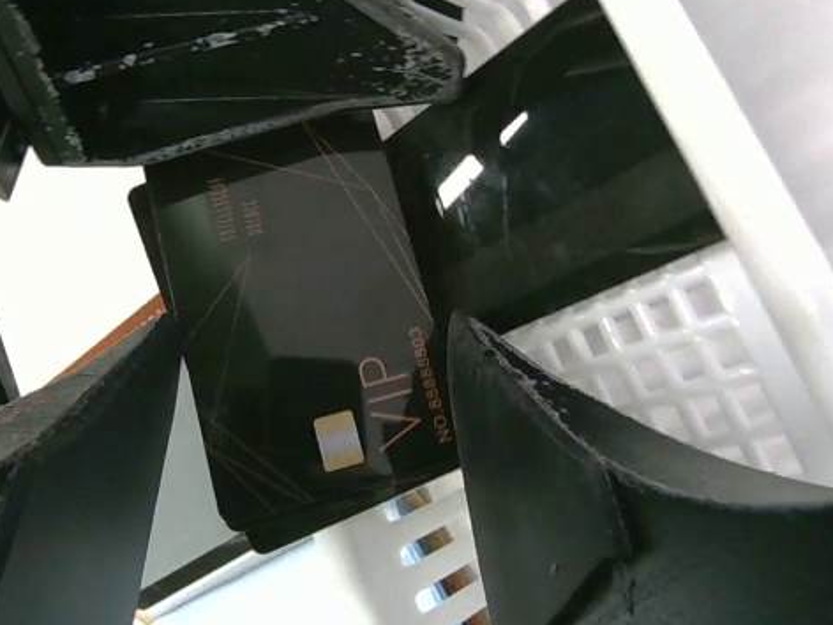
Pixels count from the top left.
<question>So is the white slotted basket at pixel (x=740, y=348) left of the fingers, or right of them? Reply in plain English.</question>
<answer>Right for the white slotted basket at pixel (x=740, y=348).</answer>
